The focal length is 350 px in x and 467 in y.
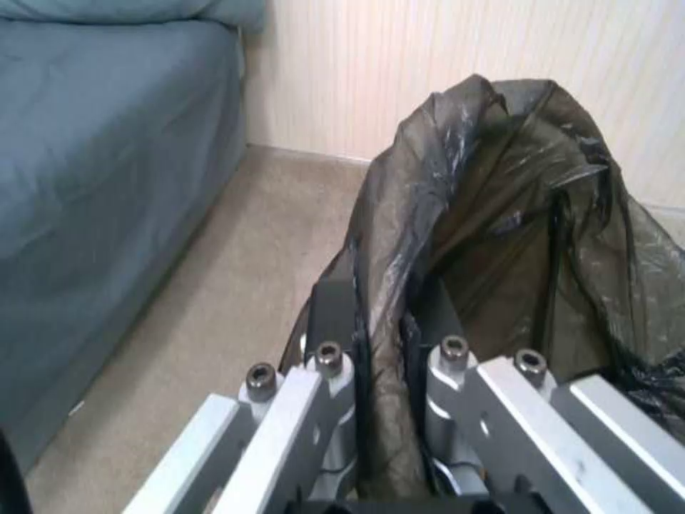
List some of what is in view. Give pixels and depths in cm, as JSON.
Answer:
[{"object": "dark bag", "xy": [514, 215], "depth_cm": 17.4}]

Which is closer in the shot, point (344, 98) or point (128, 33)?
point (128, 33)

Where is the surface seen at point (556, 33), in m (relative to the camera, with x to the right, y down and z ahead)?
(0.464, -0.367, 0.747)

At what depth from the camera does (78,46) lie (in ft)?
2.105

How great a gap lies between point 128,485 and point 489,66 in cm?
92.7

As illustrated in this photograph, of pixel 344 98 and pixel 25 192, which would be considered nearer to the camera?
pixel 25 192

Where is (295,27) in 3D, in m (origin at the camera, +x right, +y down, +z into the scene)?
(-0.113, -0.428, 0.853)

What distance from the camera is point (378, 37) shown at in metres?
0.827

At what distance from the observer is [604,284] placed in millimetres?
172

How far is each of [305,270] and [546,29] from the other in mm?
651

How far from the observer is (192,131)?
674 mm

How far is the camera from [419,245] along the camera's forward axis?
0.117 metres

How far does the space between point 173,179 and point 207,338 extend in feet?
0.746

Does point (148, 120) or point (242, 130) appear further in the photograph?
point (242, 130)

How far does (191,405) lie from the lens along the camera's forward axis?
0.575 meters

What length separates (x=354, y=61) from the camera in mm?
867

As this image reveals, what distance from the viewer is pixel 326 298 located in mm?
123

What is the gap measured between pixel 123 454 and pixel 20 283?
0.787 feet
